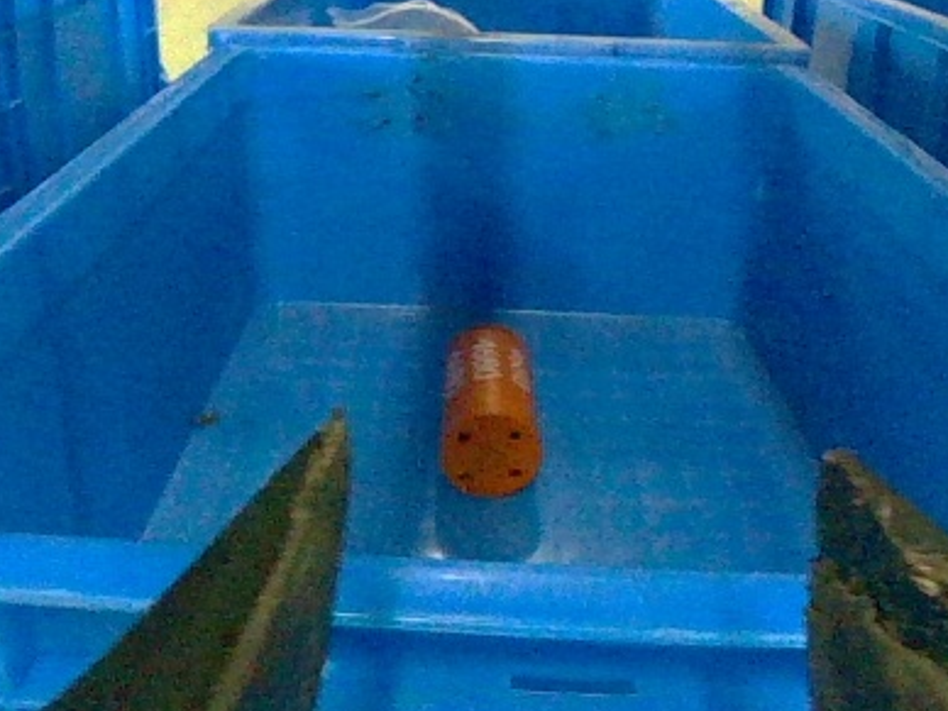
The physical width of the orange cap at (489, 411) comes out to 4.2 cm.
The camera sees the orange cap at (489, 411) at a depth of 41.8 cm.
